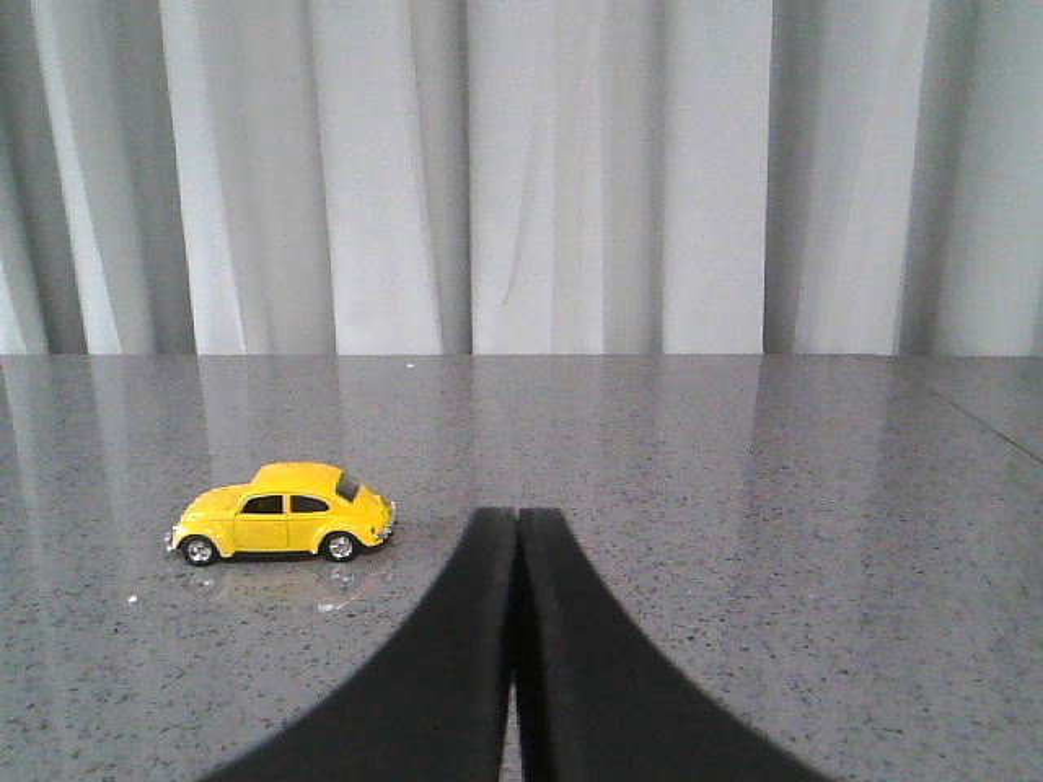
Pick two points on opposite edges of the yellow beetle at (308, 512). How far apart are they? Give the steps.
Actual size ≈ 10.5 cm
Opposite edges: (182, 515), (395, 510)
Apparent size = √((395 - 182)² + (515 - 510)²) = 213 px
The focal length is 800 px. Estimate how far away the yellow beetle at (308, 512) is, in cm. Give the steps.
Depth = focal length · actual size / apparent size = 800 · 10.5 / 213 = 39.4 cm
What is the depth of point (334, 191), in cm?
72.7
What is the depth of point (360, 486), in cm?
42.5
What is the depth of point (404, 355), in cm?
76.7
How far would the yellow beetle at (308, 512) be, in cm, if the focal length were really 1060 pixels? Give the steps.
Depth = focal length · actual size / apparent size = 1060 · 10.5 / 213 = 52.3 cm
